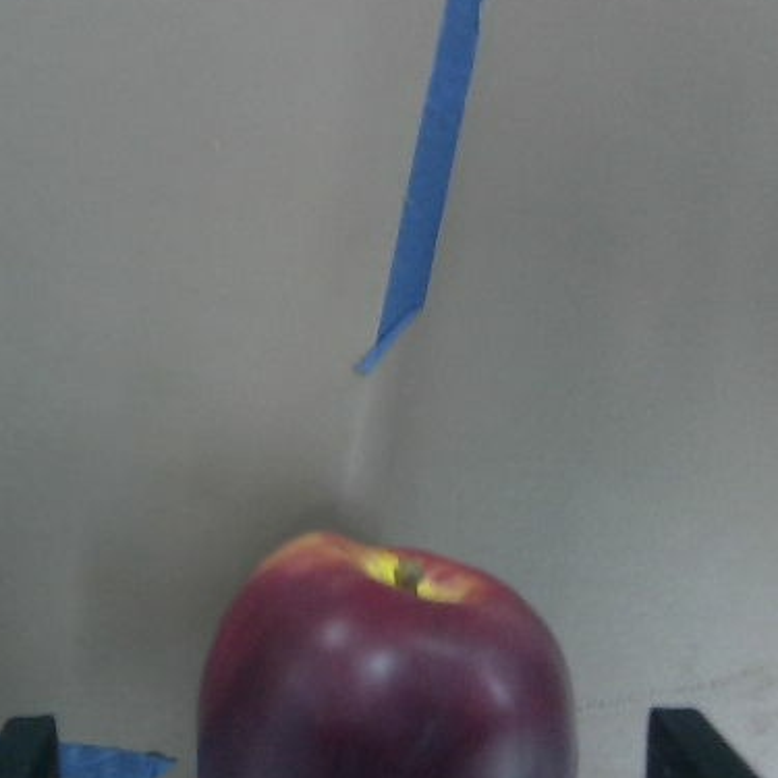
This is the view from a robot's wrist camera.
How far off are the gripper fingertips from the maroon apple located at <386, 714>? 11 mm
